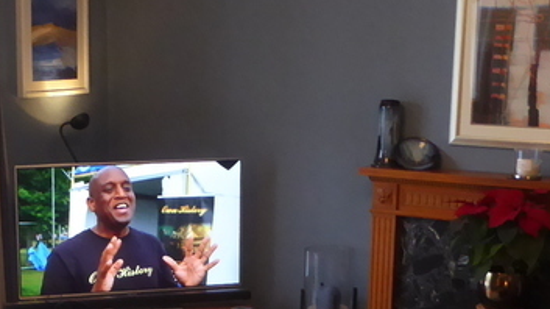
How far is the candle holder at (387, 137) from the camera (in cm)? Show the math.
Edges: (392, 98), (386, 167)
True span ~ 26.8 cm
Span in pixels = sqrt((392 - 386)**2 + (167 - 98)**2) = 69 px
Focal length ~ 1150 px
Distance from the camera = focal length * true span / span in pixels = 1150 * 26.8 / 69 = 446.7 cm
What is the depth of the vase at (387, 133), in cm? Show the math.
Edges: (393, 98), (386, 167)
True span ~ 26.8 cm
Span in pixels = sqrt((393 - 386)**2 + (167 - 98)**2) = 69 px
Distance from the camera = focal length * true span / span in pixels = 1150 * 26.8 / 69 = 446.7 cm
